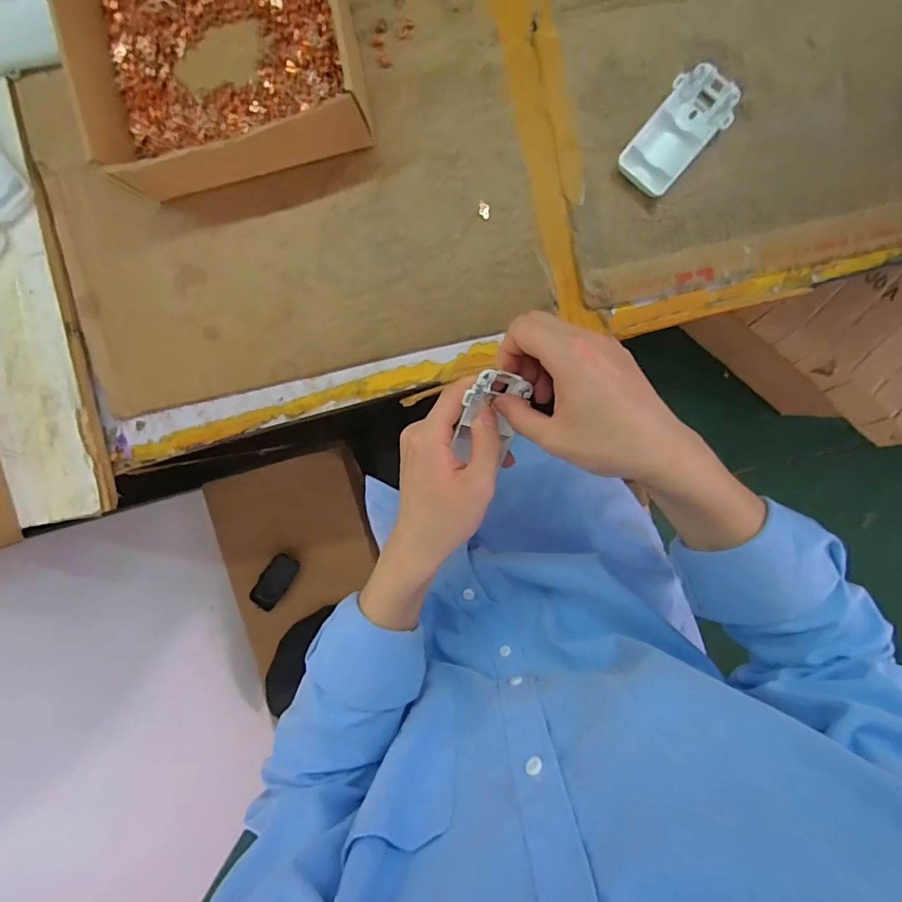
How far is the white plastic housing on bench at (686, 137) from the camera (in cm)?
37.3
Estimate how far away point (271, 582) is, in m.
0.880
